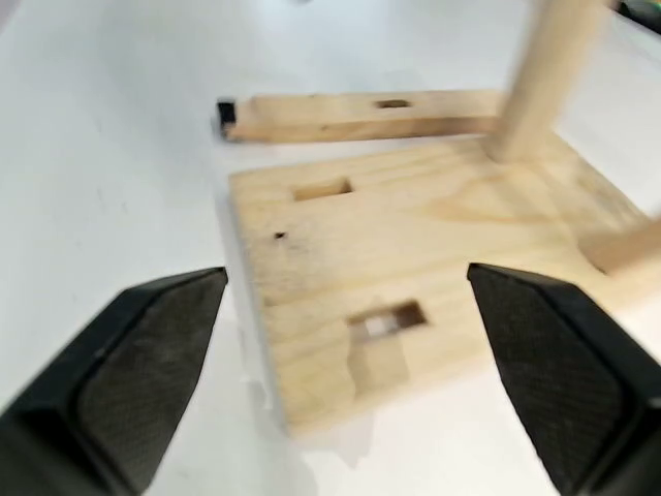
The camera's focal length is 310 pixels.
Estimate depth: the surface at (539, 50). 168 millimetres
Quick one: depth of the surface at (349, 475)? 118 millimetres
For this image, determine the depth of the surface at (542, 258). 163 millimetres
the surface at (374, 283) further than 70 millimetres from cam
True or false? true
